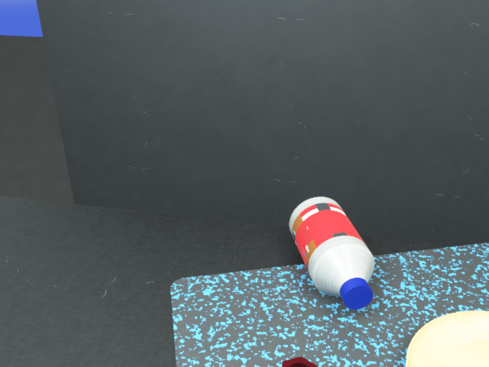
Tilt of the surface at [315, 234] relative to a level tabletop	41°
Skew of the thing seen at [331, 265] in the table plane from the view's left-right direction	81°
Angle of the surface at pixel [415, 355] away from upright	50°
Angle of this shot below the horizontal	27°
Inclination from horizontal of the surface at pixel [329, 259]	54°
